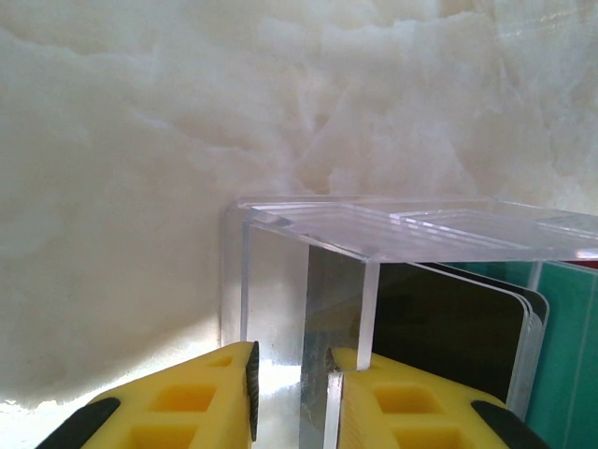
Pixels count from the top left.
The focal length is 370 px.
**Question:** From where this photo was taken, how far away is the surface at x=24, y=152, in cm?
**Answer:** 7.3

**Question:** From where this photo was taken, how far away is the surface at x=363, y=26, in cm?
**Answer:** 10.8

**Question:** From where this photo was taken, how far away is the surface at x=296, y=267, in cm?
**Answer:** 11.0

**Question:** From where this photo was taken, how far away is the surface at x=564, y=399, in cm?
**Answer:** 9.6

